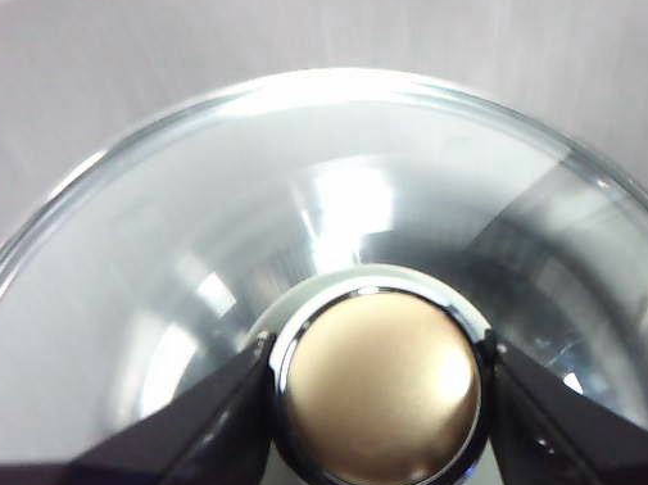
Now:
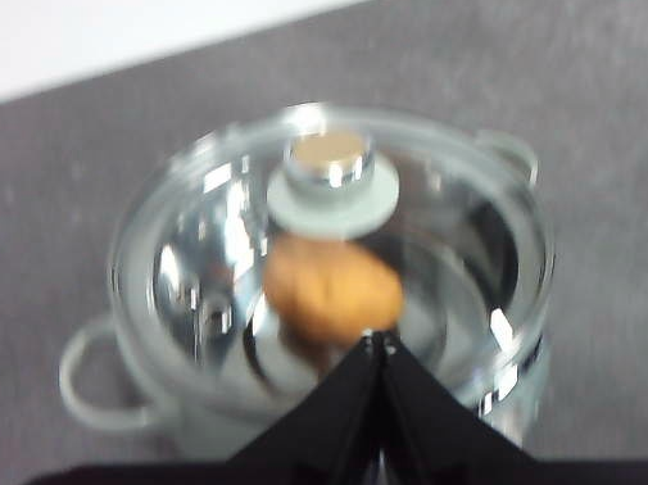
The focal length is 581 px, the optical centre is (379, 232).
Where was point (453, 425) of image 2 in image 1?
on the gripper
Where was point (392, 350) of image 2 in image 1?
on the gripper
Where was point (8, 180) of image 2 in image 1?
out of view
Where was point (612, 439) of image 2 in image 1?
out of view
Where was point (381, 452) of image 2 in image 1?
on the gripper
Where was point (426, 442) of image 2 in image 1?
on the gripper
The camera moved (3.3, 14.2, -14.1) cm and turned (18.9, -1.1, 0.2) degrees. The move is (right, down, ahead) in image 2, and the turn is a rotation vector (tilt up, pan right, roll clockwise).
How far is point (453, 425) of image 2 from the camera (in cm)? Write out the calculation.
In image 1: it moves with the camera, so can't triangulate
Depth by eye: about 8.8 cm
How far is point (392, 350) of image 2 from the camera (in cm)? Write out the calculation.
In image 1: it moves with the camera, so can't triangulate
Depth by eye: about 11.8 cm
